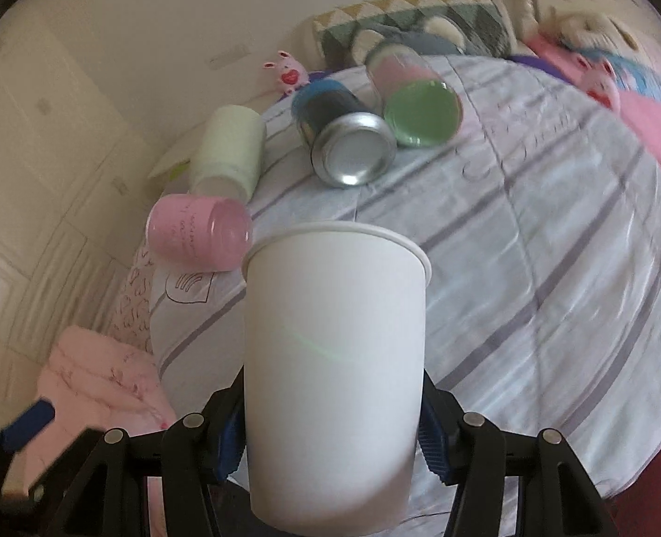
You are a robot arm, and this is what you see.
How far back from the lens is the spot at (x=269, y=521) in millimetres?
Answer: It's roughly 59 mm from the lens.
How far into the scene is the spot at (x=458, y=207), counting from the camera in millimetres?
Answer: It's 172 mm away.
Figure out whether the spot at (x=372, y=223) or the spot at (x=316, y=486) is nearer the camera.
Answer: Should be the spot at (x=316, y=486).
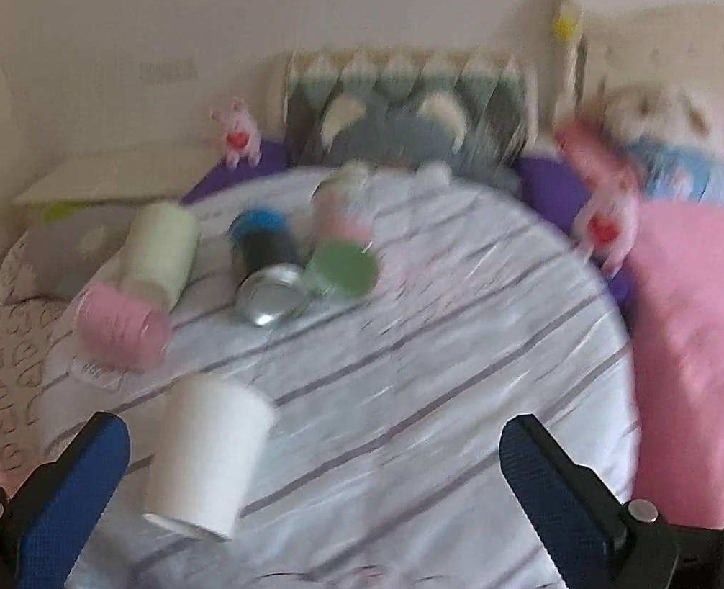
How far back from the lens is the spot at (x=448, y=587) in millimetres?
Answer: It's roughly 211 mm from the lens.
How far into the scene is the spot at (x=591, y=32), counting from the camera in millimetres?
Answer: It's 999 mm away.
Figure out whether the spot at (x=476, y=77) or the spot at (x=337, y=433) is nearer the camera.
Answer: Should be the spot at (x=337, y=433).
